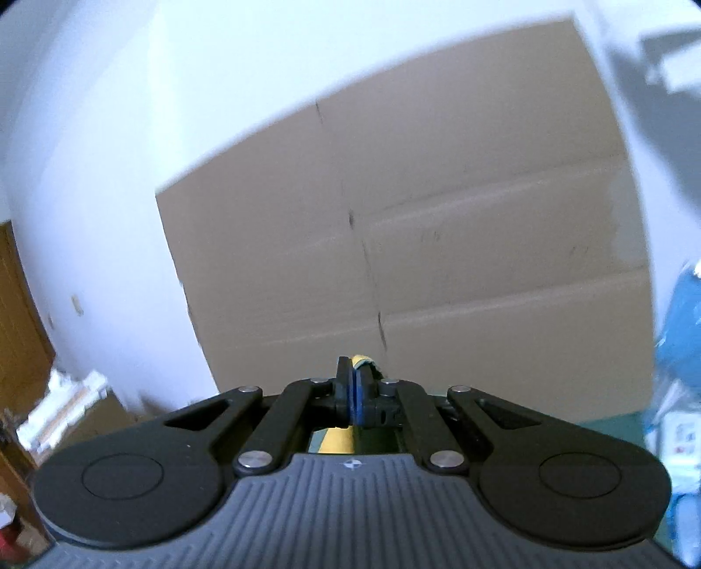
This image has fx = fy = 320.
How far from the camera would you say pixel column 299, row 88 is? A rough figure will do. Roughly 520 mm
Could you estimate how far pixel column 382, row 264 is from the camera? A rough figure will do. Roughly 530 mm
How far back from the lens is the white wall near column 109, row 131? A rough figure will do. Roughly 736 mm
